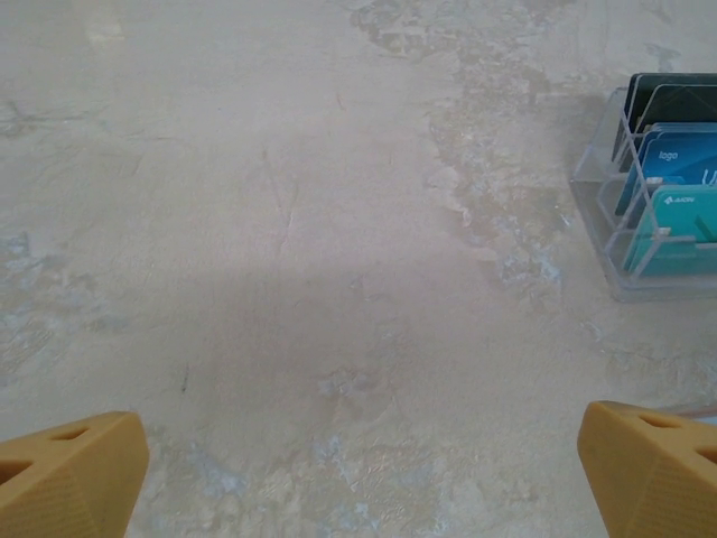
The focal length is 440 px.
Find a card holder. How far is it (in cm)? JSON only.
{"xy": [676, 268], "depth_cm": 27.0}
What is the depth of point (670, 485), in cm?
6.8
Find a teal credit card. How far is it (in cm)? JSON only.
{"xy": [686, 207], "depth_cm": 25.3}
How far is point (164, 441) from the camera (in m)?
0.212
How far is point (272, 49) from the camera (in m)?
0.350
